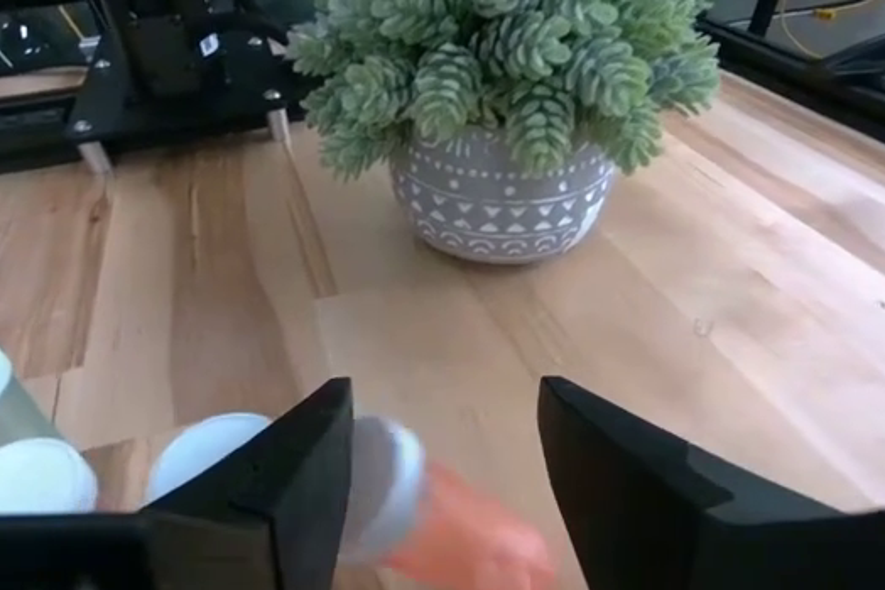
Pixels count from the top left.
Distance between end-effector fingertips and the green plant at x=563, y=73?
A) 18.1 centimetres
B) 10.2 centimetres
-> B) 10.2 centimetres
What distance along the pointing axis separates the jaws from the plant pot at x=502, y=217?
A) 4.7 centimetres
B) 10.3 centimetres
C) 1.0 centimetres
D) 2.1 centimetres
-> B) 10.3 centimetres
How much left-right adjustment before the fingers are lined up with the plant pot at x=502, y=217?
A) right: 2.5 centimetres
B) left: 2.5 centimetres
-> A) right: 2.5 centimetres
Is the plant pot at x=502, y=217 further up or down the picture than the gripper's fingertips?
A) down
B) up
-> B) up
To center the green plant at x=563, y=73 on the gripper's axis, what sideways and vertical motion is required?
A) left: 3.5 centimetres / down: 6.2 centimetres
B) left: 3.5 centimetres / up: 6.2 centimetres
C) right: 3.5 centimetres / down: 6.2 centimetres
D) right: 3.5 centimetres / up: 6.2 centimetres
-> D) right: 3.5 centimetres / up: 6.2 centimetres
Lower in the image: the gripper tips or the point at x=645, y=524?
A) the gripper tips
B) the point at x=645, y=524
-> B) the point at x=645, y=524
